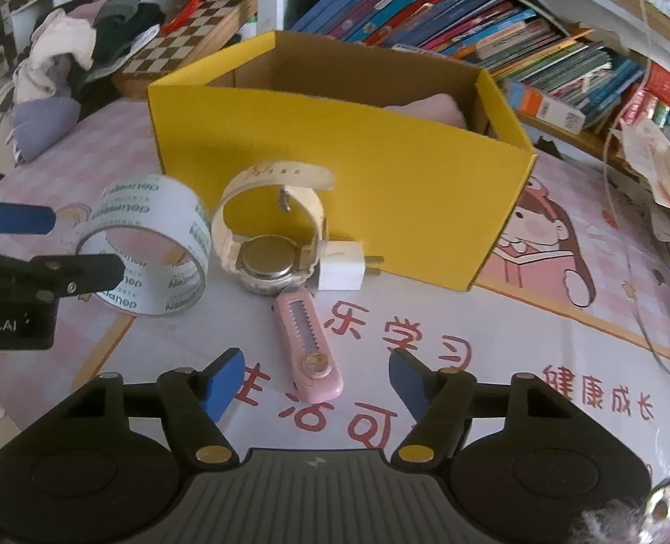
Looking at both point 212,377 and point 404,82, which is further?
point 404,82

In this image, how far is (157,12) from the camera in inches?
19.67

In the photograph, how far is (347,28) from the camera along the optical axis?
506 mm

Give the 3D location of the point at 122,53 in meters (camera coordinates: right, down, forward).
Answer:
(-0.372, -0.394, 0.435)

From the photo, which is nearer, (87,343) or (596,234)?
(87,343)

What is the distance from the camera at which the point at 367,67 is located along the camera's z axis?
1.060 ft

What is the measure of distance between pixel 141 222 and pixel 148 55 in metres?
0.490

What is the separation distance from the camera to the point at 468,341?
0.216 meters

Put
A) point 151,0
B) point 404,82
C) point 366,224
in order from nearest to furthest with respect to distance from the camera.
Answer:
point 366,224 < point 404,82 < point 151,0

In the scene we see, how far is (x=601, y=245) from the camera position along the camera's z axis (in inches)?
12.28

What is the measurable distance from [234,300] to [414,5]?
0.555 meters

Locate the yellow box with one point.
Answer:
(339, 187)

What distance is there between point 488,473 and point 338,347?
0.159 meters

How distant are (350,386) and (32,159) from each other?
1.658 ft

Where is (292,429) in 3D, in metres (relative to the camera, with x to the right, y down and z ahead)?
(-0.022, 0.084, 0.169)

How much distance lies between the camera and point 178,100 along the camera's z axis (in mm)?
179

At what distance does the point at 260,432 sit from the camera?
0.165m

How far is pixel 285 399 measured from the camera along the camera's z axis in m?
0.180
